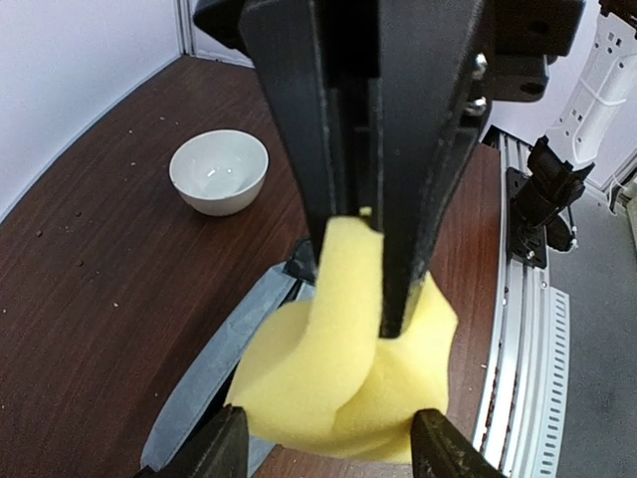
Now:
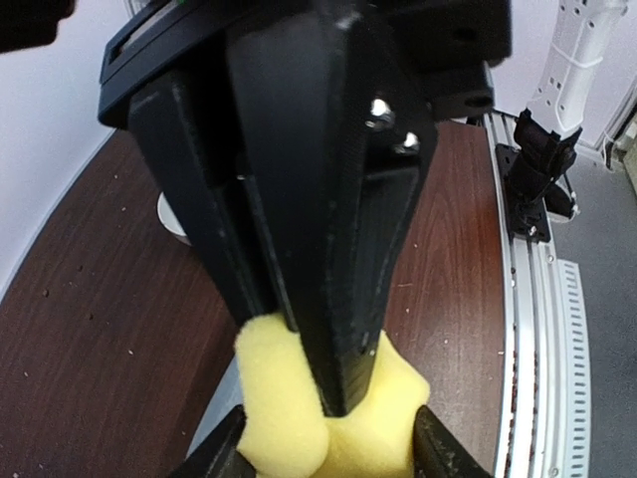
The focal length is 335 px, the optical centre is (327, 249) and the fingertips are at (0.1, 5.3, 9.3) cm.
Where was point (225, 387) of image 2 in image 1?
[211, 350]
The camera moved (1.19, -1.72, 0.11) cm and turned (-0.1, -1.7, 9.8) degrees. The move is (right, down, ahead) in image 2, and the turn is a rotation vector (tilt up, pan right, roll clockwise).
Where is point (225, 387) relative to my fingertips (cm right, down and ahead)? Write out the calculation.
Same point in image 1: (211, 350)
Lens distortion: too large to triangulate
Estimated depth ≈ 22.9 cm
Right of the camera ≈ -7.6 cm
Down from the camera ≈ 10.4 cm
From the fingertips = (right, down, depth) − fingertips = (-7.6, 10.4, 22.9) − (0.1, 5.3, 9.3) = (-7.7, 5.1, 13.6) cm
Would closing now pinch that exact spot? no
